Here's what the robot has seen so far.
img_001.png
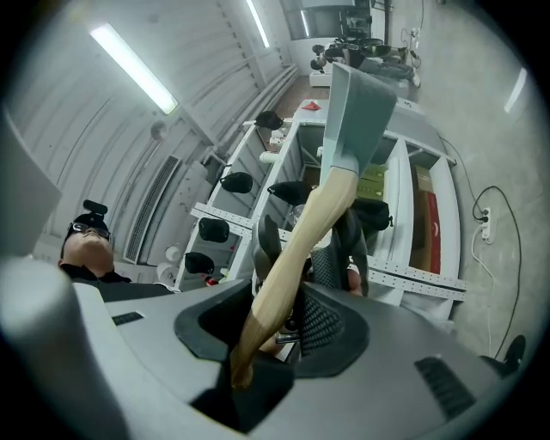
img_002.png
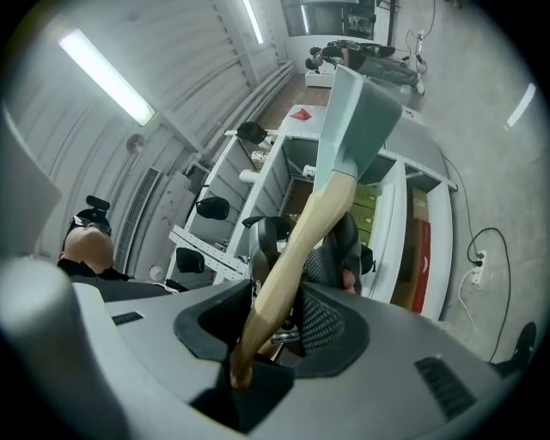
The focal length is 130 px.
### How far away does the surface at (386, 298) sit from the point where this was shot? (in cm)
48.2 cm

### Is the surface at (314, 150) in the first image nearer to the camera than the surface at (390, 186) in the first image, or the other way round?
the surface at (390, 186) in the first image

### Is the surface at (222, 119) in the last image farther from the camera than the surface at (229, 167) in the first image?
yes

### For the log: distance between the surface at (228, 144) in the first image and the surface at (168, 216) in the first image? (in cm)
131.2 cm

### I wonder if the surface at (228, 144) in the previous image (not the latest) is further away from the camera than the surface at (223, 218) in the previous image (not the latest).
yes

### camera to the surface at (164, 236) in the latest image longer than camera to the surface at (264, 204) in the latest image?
yes

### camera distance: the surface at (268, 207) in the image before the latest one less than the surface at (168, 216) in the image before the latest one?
yes

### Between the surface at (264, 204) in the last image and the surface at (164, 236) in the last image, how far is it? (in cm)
139.0 cm

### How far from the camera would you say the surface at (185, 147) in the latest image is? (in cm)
158.2 cm

